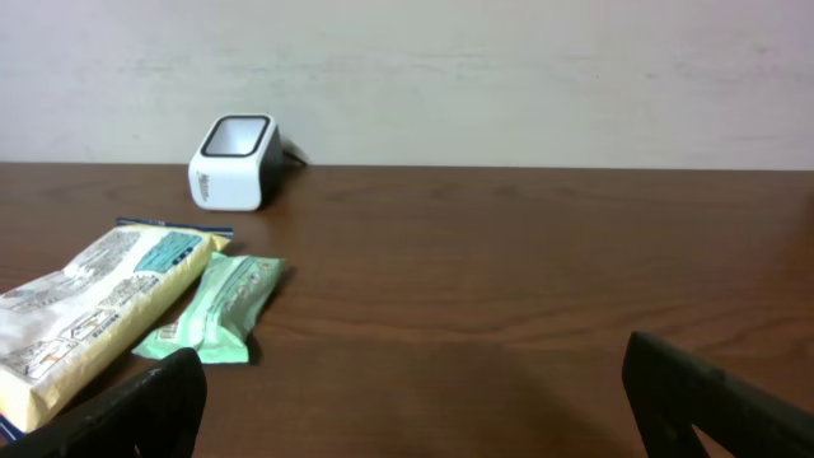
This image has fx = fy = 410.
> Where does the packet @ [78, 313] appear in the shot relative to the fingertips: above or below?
Above
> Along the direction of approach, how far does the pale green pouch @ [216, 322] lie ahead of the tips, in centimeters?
Roughly 15.9 centimeters
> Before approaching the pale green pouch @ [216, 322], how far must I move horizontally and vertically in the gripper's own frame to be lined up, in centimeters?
13.0 centimeters left, 10.7 centimeters down
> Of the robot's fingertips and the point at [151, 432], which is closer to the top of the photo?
The robot's fingertips
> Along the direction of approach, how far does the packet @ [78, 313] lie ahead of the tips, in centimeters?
Roughly 16.6 centimeters
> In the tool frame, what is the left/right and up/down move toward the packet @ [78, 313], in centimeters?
23.3 centimeters left, 10.6 centimeters down
